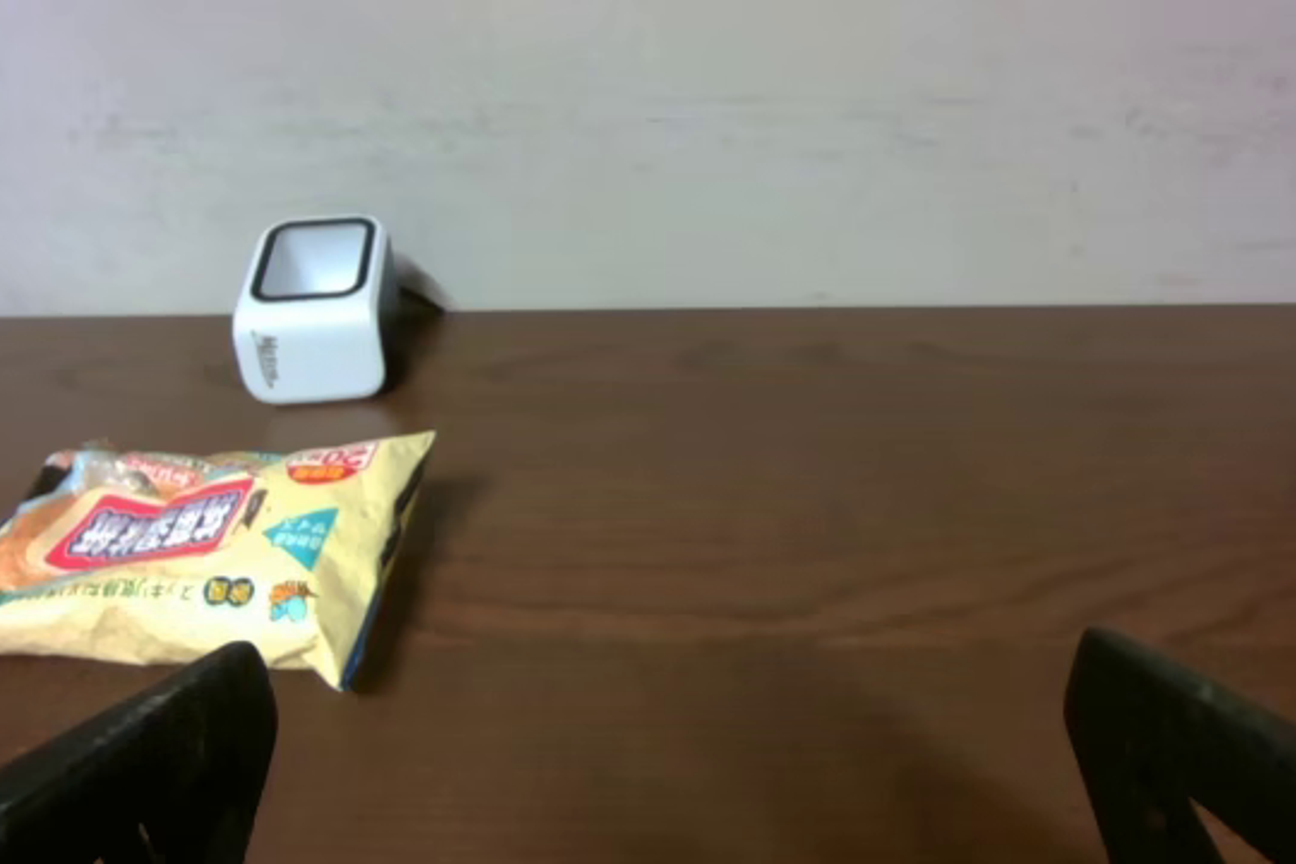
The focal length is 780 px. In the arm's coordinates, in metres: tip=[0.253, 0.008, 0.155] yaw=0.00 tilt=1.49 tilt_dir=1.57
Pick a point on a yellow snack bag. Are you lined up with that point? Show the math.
Yellow snack bag: at (166, 553)
Spot straight below the gripper: below the image
Error right in the image ≈ -0.205 m
Error up in the image ≈ 0.182 m
Image right, in the arm's axes = (cos(yaw), sin(yaw)) = (cos(0.00), sin(0.00)) = (1.000, 0.000)
Image up, in the arm's axes = (-sin(yaw), cos(yaw)) = (0.000, 1.000)
Move = error right × image right + error up × image up = -0.205 × (1.000, 0.000) + 0.182 × (0.000, 1.000) = (-0.205, 0.182) m
Target = tip + move = (0.253, 0.008) + (-0.205, 0.182) = (0.048, 0.190) m
Length of the move = √((-0.205)² + 0.182²) = 0.274 m
Lined up (within 0.02 m)? 0.274 ≥ 0.02, so no
